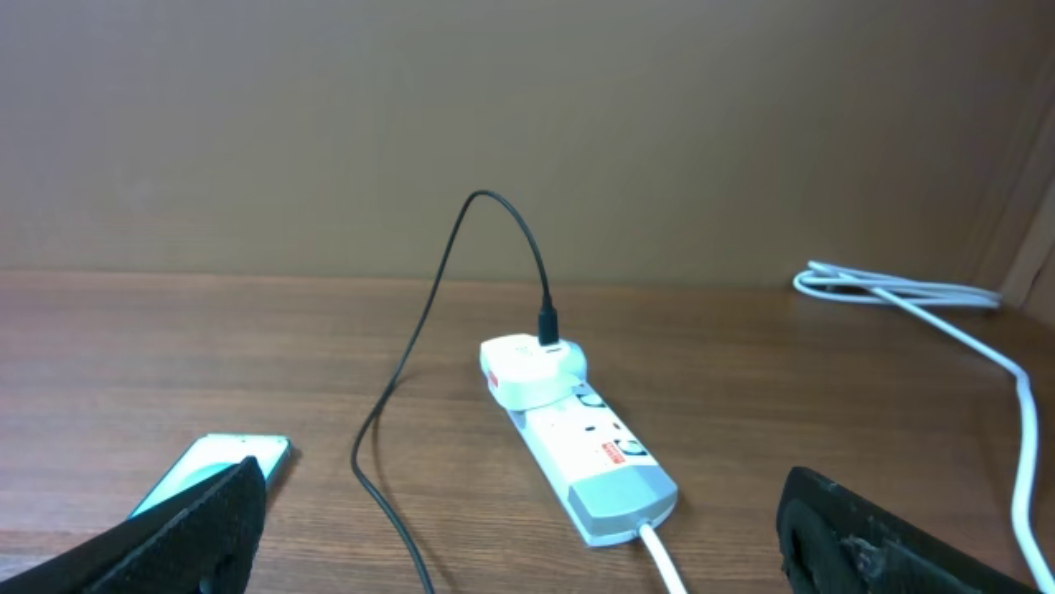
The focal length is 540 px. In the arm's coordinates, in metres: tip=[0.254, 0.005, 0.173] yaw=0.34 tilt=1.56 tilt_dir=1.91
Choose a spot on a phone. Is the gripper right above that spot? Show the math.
Phone: at (218, 451)
Where the gripper would land: below the picture
Offset right in the picture ≈ -0.203 m
Offset up in the picture ≈ 0.208 m
Picture right, in the arm's axes = (cos(yaw), sin(yaw)) = (cos(0.34), sin(0.34)) = (0.943, 0.333)
Picture up, in the arm's axes = (-sin(yaw), cos(yaw)) = (-0.333, 0.943)
Move = offset right * picture right + offset up * picture up = -0.203 * (0.943, 0.333) + 0.208 * (-0.333, 0.943) = (-0.261, 0.129) m
Goal = tip + move = (0.254, 0.005) + (-0.261, 0.129) = (-0.007, 0.134) m
Distance to move = sqrt((-0.261)^2 + 0.129^2) = 0.291 m
Lined up (within 0.02 m)? 0.291 >= 0.02, so no
